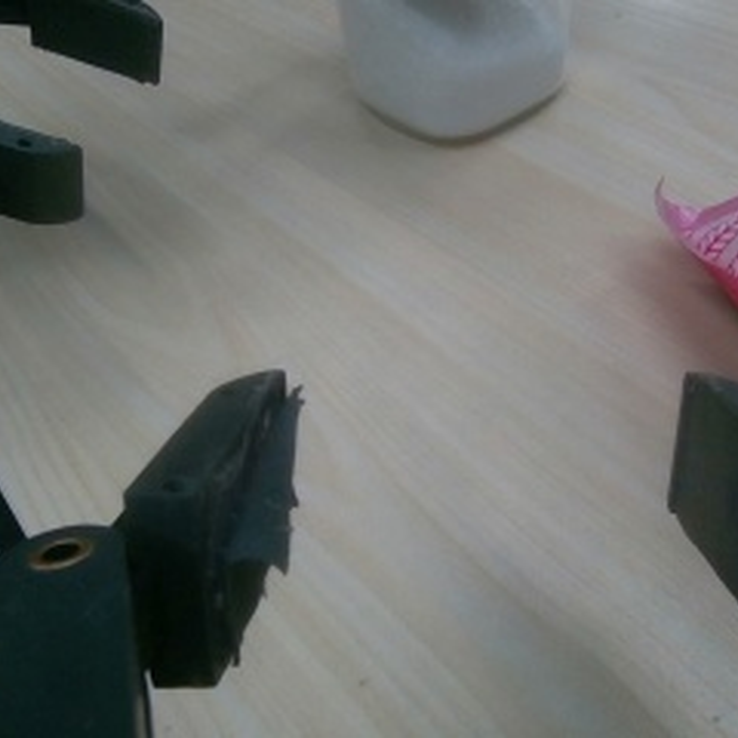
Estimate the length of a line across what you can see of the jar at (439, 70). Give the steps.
True span ≈ 8.1 cm
Endpoints: (349, 70), (564, 70)
Apparent span = 564 − 349 = 215 px
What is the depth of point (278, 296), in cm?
21.0
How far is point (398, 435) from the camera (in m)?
0.173
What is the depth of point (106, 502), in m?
0.170
